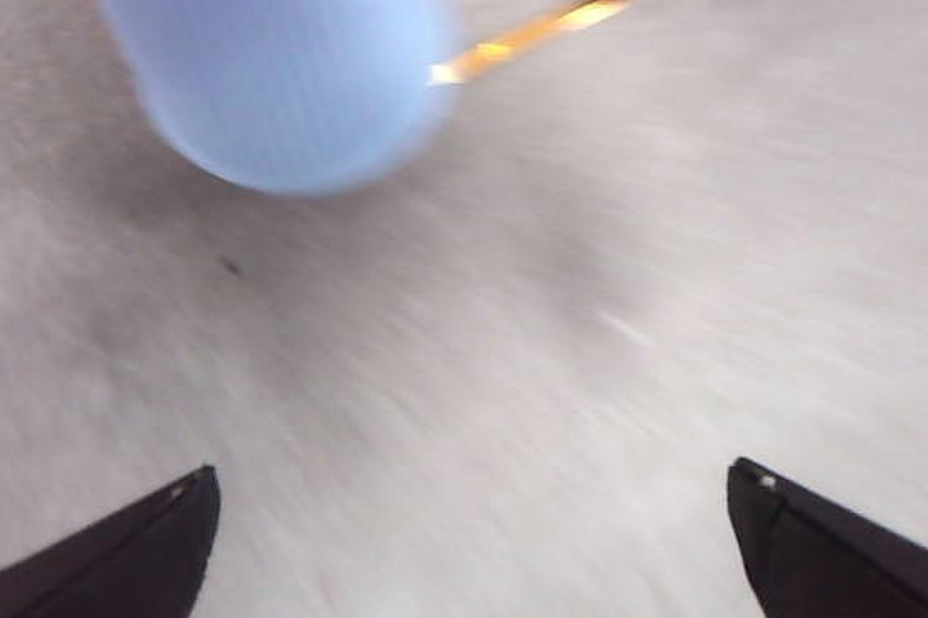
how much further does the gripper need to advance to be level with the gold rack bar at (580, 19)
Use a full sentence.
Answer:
For the fingertips to be even with the gold rack bar at (580, 19), the arm must advance 17.8 cm.
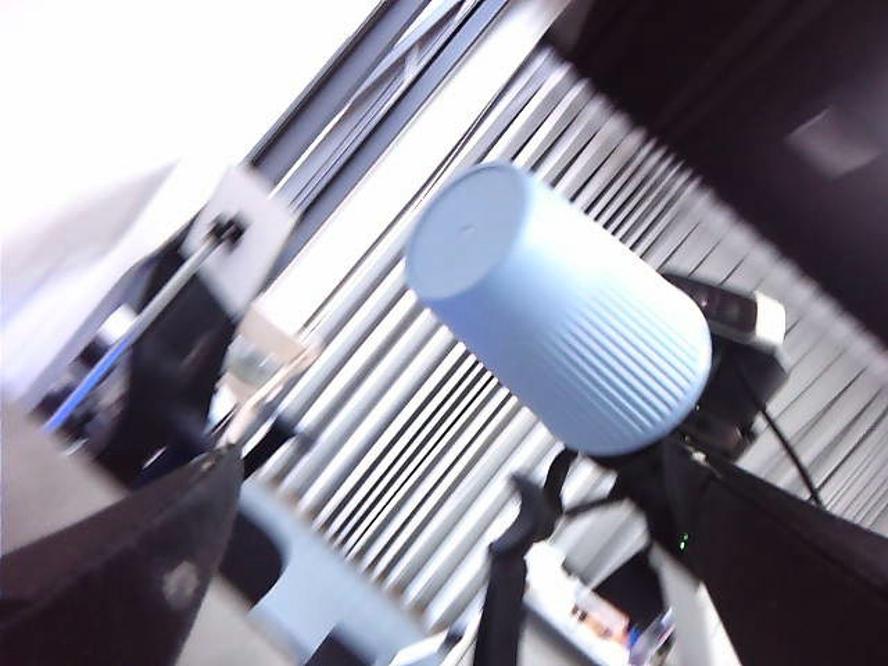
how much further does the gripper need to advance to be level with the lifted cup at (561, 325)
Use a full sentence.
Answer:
For the fingertips to be even with the lifted cup at (561, 325), the arm must advance 16.3 cm.
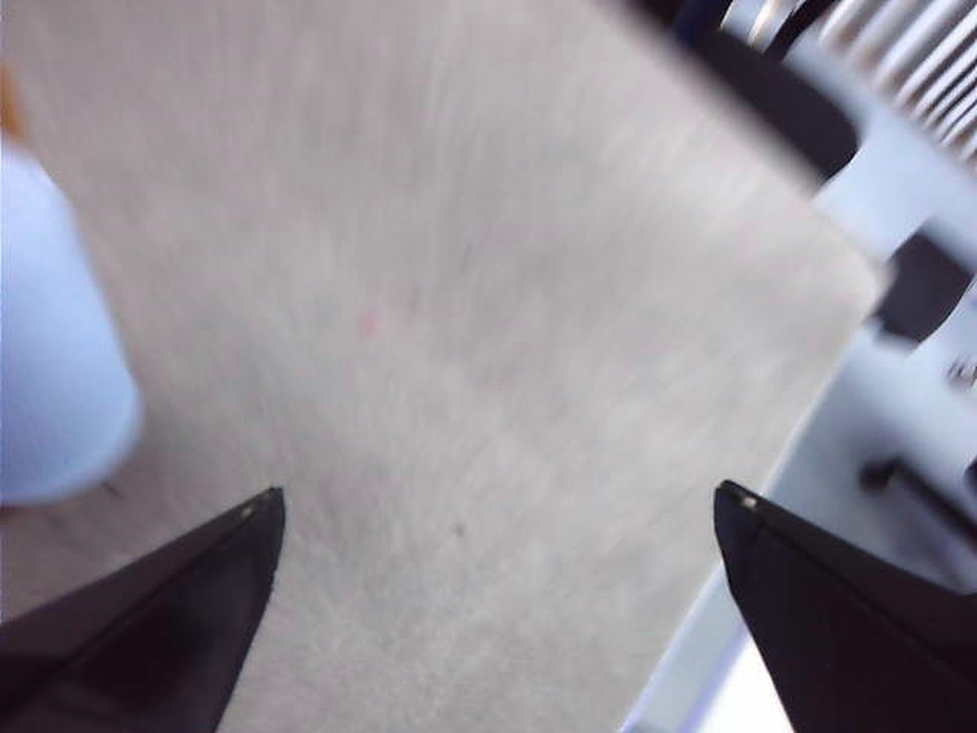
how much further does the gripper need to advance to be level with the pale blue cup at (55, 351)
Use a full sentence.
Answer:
For the fingertips to be even with the pale blue cup at (55, 351), the arm must advance 10.8 cm.
